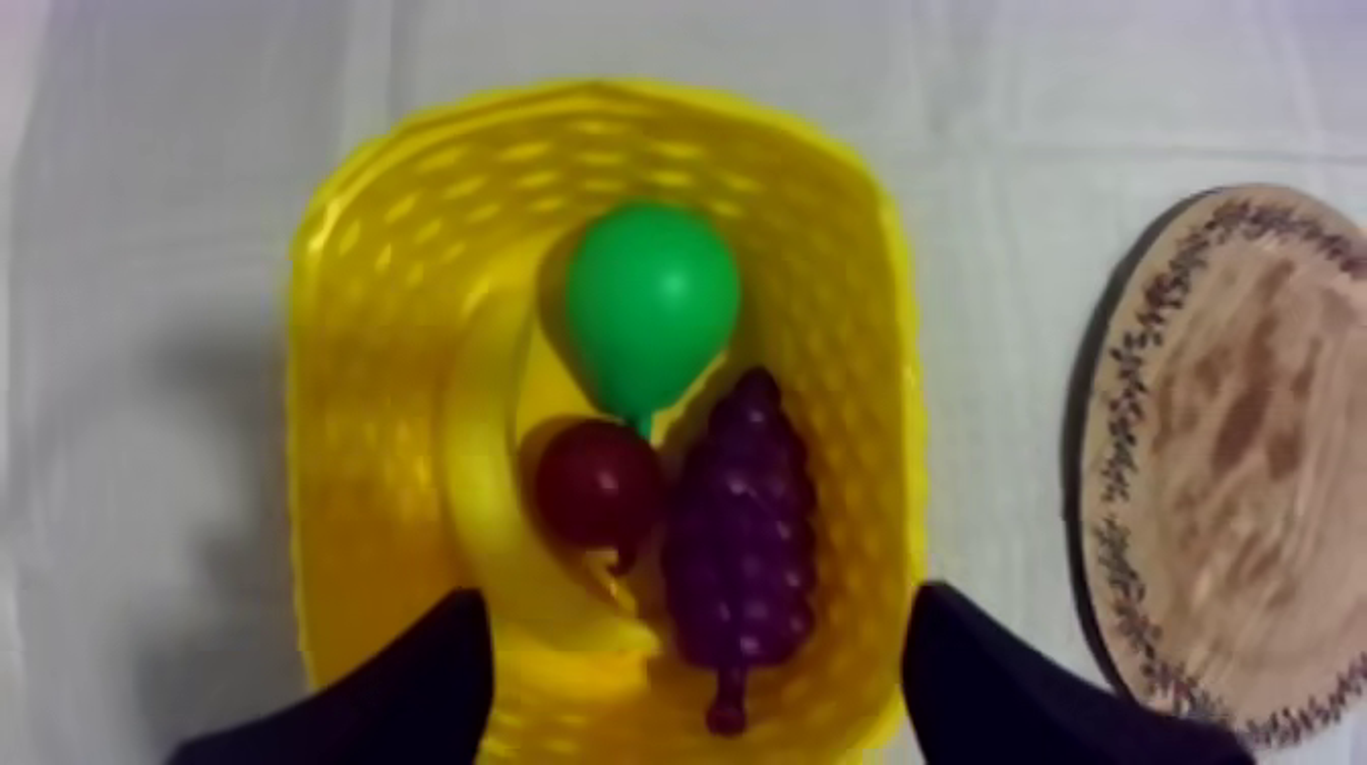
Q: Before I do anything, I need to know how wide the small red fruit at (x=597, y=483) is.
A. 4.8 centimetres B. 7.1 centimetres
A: A. 4.8 centimetres
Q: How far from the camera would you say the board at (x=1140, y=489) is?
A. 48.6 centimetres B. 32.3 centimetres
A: B. 32.3 centimetres
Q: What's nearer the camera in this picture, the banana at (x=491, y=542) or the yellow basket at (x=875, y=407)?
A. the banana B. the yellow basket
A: B. the yellow basket
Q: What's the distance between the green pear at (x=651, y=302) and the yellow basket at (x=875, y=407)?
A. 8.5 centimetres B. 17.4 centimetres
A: A. 8.5 centimetres
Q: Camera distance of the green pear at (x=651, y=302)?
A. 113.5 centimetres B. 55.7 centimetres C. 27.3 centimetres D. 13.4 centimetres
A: C. 27.3 centimetres
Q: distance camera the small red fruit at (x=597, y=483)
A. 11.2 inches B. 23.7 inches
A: A. 11.2 inches
